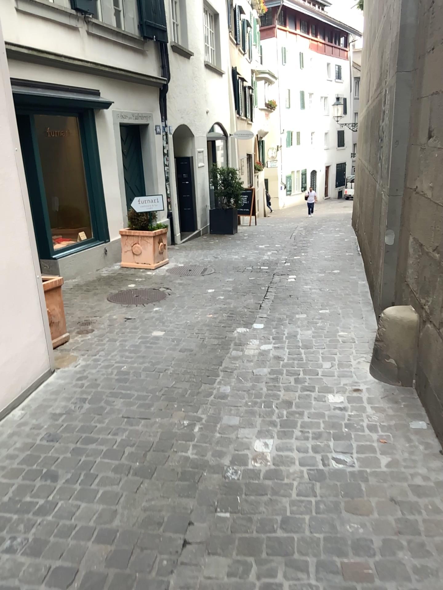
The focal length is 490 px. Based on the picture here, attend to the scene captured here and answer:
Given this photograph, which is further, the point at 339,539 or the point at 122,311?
the point at 122,311

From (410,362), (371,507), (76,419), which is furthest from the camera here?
(410,362)

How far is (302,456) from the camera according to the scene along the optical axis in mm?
2480

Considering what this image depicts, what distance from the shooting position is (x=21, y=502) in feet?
7.17

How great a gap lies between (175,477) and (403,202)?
2.50 m

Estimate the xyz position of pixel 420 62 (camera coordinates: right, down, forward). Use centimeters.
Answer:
(133, -151, 327)

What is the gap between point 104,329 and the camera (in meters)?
4.43

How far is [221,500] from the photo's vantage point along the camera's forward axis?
2191 mm

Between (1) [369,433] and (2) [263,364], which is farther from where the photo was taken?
(2) [263,364]

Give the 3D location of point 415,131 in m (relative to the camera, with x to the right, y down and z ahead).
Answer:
(1.33, -1.07, 3.35)

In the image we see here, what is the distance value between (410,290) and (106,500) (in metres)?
2.47

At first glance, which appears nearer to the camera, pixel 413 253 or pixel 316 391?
pixel 316 391

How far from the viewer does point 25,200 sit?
3.15 meters

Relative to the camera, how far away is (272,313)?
4.82m

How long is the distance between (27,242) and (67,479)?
151 cm

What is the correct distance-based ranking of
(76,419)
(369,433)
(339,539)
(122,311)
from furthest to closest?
(122,311), (76,419), (369,433), (339,539)

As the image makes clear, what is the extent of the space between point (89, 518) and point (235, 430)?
3.10ft

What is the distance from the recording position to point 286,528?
201 cm

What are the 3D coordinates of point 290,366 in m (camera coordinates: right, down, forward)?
(0.51, 0.57, 3.57)

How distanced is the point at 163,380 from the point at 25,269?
1175 mm

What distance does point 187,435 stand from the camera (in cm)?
272

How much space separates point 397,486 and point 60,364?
2.47m

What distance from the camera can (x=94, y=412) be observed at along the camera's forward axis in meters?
2.98
